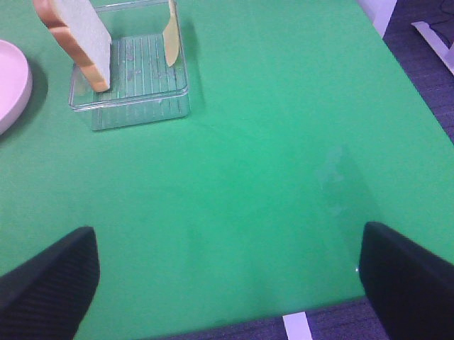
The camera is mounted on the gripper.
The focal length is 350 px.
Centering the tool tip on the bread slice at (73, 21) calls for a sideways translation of 16.3 centimetres to the left.
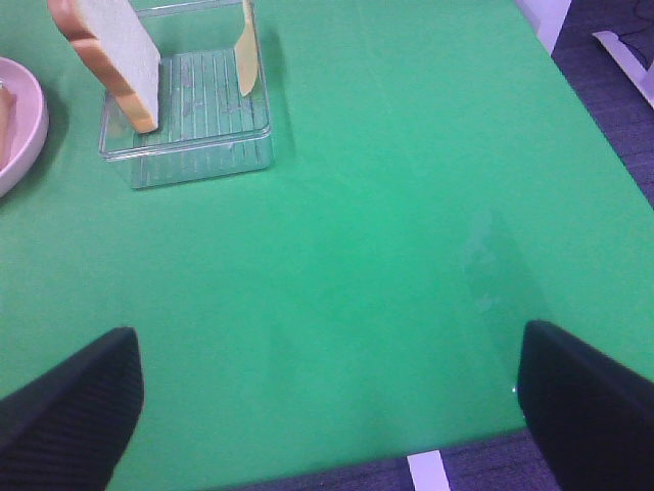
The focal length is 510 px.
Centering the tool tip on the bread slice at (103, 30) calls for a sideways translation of 16.3 centimetres to the left.
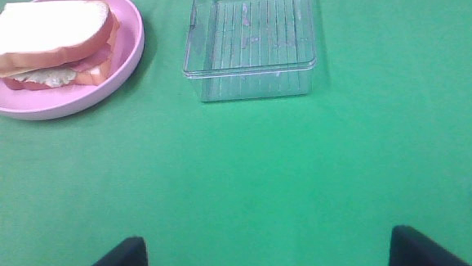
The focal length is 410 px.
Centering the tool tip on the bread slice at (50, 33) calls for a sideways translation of 22.3 centimetres to the left.
